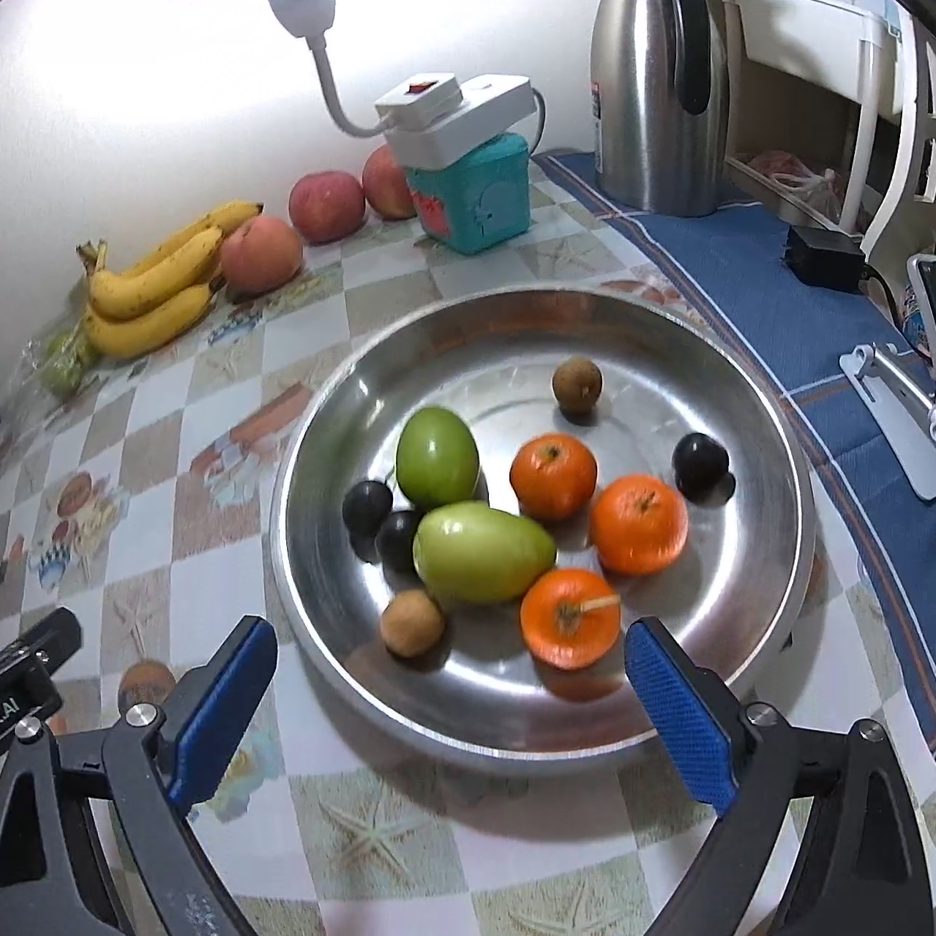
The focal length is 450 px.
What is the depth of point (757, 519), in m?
0.163
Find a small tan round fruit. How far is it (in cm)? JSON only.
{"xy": [410, 622], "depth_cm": 16.4}
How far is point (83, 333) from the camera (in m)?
0.335
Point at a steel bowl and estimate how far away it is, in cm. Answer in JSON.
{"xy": [476, 702], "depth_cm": 16.0}
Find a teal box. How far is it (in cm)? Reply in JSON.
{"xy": [476, 203], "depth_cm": 26.9}
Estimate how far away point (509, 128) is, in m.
0.371
